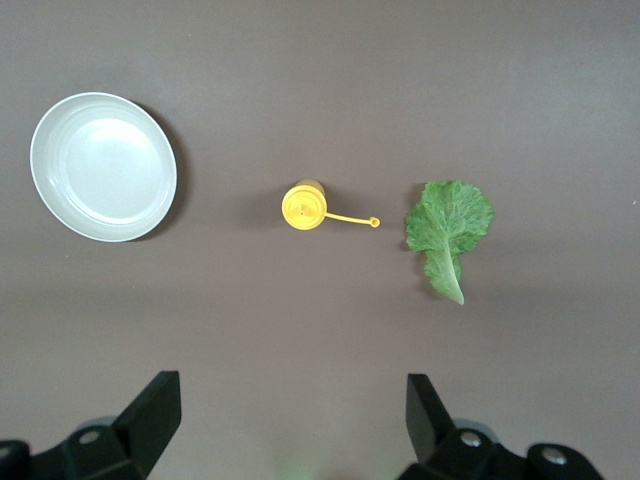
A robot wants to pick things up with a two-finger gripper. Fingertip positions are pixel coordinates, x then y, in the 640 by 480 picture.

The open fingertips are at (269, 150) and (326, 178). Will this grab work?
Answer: No

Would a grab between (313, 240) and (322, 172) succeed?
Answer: Yes

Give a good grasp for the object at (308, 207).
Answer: [[277, 192], [333, 217]]

